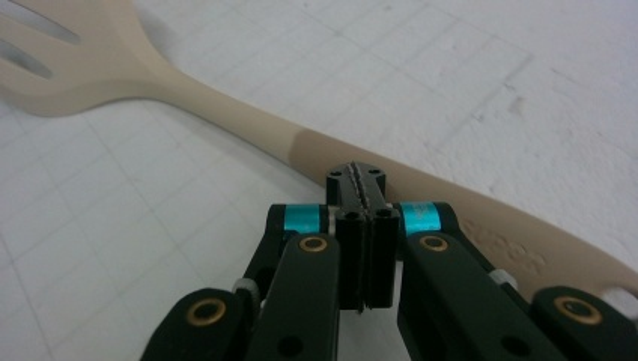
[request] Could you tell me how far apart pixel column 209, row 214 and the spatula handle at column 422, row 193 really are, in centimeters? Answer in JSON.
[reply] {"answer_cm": 7.6}
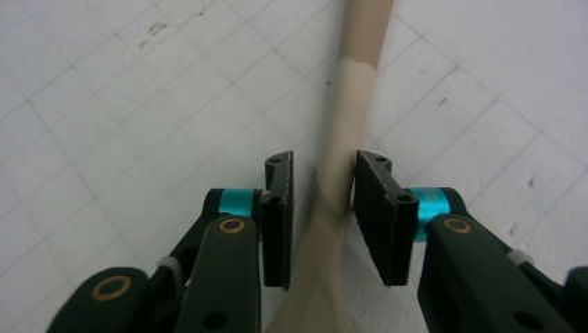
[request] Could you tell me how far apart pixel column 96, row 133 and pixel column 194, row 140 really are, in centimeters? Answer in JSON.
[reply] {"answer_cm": 4.3}
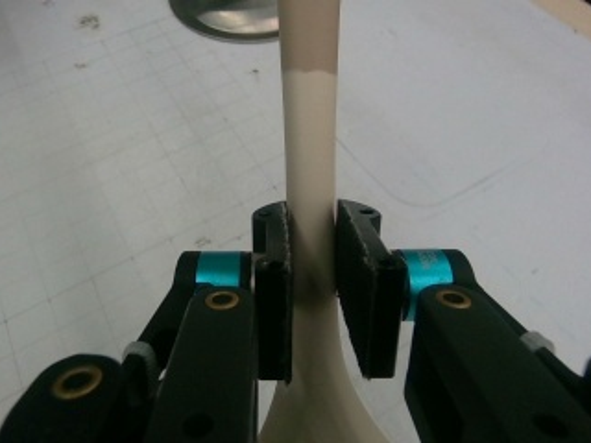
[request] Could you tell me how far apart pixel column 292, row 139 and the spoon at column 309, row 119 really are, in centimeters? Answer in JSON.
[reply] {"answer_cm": 0.6}
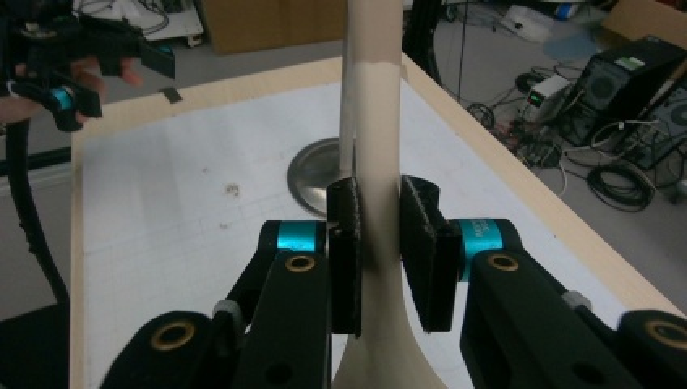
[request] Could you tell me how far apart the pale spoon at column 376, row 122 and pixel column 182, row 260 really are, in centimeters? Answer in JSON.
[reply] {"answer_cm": 34.8}
